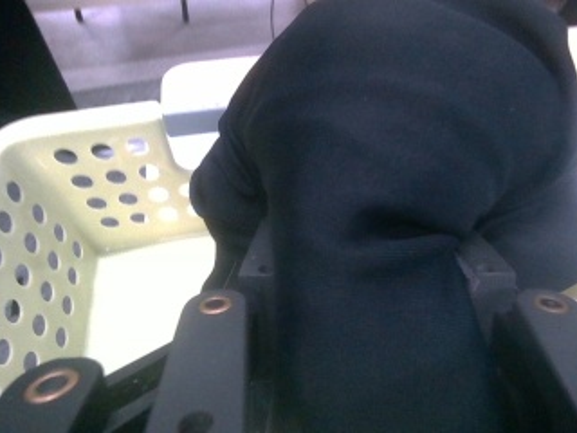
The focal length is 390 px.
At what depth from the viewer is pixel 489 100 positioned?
0.076m

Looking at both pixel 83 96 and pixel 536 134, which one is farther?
pixel 83 96

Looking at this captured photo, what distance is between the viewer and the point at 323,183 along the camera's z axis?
0.253ft

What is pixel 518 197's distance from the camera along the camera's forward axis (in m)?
0.088

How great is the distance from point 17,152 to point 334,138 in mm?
152

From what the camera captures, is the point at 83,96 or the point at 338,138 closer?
the point at 338,138

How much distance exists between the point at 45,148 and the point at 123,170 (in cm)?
3.1

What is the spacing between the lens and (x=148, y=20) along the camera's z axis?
1547mm

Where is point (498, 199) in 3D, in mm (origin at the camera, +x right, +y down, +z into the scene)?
(48, -4, 85)

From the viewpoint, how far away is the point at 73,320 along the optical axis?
194mm

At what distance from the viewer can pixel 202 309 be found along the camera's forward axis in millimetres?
72

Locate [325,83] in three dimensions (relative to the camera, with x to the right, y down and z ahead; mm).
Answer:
(8, -28, 81)

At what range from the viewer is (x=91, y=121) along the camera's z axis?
6.78 inches

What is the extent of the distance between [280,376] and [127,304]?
0.161 metres

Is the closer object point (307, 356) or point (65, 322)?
point (307, 356)

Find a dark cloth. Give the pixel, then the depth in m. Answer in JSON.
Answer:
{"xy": [410, 206], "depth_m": 0.074}

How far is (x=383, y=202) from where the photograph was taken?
74mm

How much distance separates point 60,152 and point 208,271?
0.091 meters
